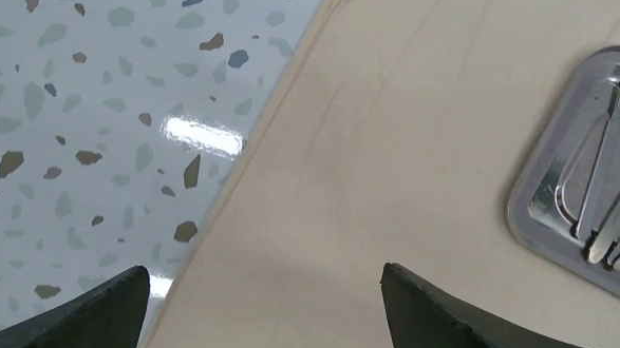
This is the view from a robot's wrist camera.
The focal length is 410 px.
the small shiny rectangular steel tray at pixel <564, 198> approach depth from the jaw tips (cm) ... 12.6
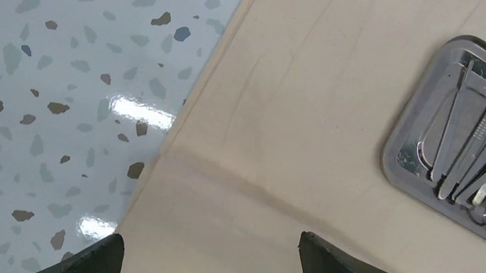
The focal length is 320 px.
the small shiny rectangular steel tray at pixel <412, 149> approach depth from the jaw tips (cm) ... 15.8
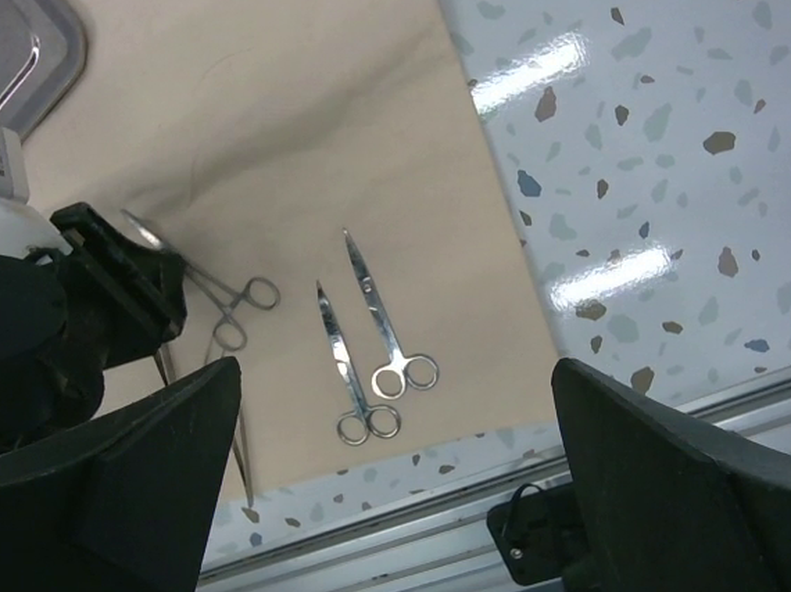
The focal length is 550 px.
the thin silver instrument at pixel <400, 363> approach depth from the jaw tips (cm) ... 15.4
